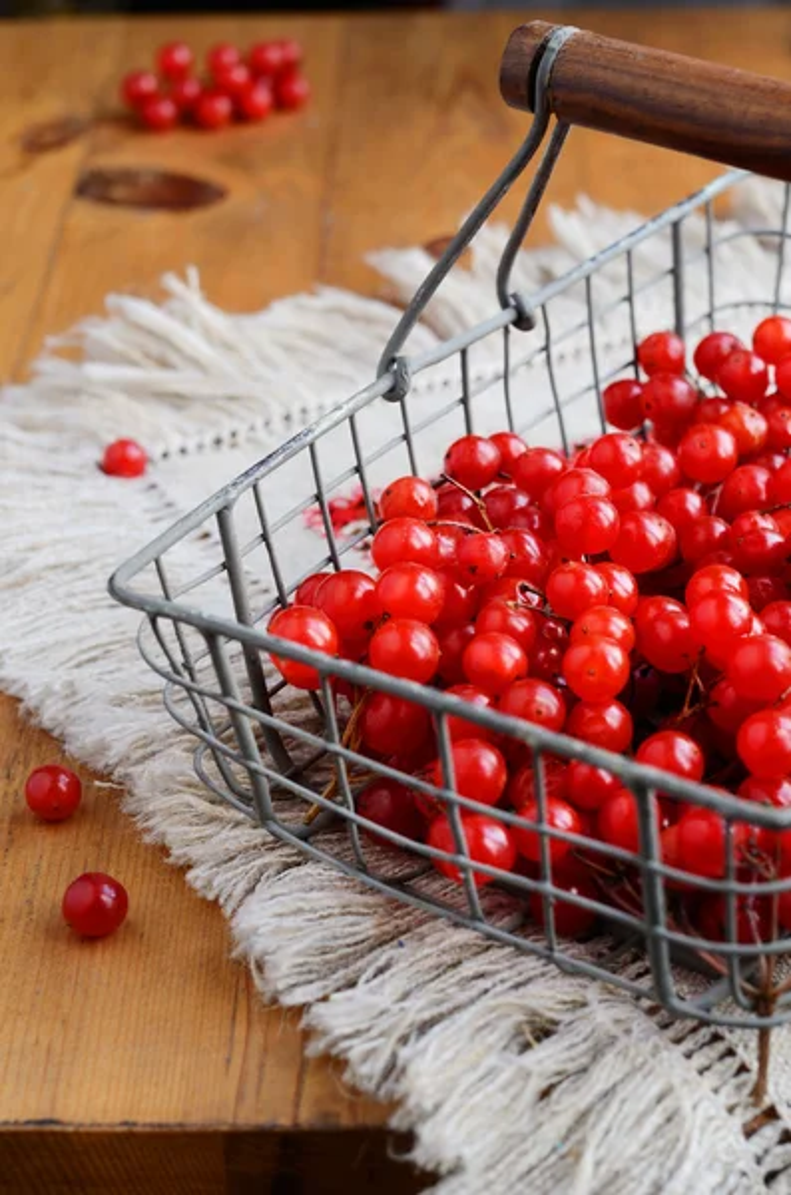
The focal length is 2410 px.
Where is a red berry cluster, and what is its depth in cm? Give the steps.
Pixel: (218, 86)
Edges: (122, 98), (303, 76)
Apparent span = sqrt((303 - 122)^2 + (98 - 76)^2) = 182 px
Real span: about 3.8 cm
Depth = focal length * real span / apparent span = 2410 * 3.8 / 182 = 50.3 cm
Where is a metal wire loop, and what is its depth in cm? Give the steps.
Pixel: (493, 206)
Edges: (385, 397), (576, 30)
Apparent span = sqrt((576 - 385)^2 + (397 - 30)^2) = 414 px
Real span: about 5.2 cm
Depth = focal length * real span / apparent span = 2410 * 5.2 / 414 = 30.3 cm
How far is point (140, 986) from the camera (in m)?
0.287
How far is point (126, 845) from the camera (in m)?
0.308
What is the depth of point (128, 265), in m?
0.443
